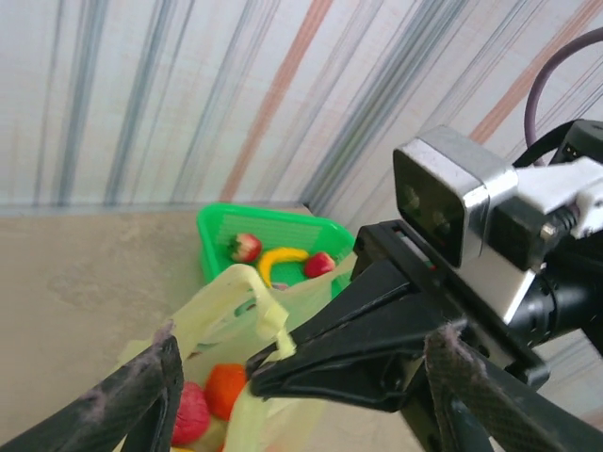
How far apart are the spot at [521, 391] and the red fruit at [188, 414] in real space, point to point? A rough figure will do. Reply in plain English.
Somewhere around 0.43 m.
Farther one, the spot at [42, 44] or the red fruit at [188, 414]? Reply in plain English.
The spot at [42, 44], by depth.
Is the spot at [93, 213] nearer to the camera than the spot at [521, 391], or the other way round? Reply in plain English.
the spot at [521, 391]
how far between the spot at [506, 431] and the spot at [37, 39]
A rough figure will do. Reply in plain English.
Somewhere around 0.62 m.
Given the spot at [506, 431] and the spot at [77, 296], return the one farther from the camera. Reply in plain English.
The spot at [77, 296] is more distant.
Please estimate how far the spot at [77, 296] lies from the spot at [93, 213]. A rough figure will do. Reply in plain English.
The distance is about 0.20 m.
Which of the spot at [37, 39] or the spot at [573, 127] is the shorter distance from the camera? Reply in plain English.
The spot at [573, 127] is closer.
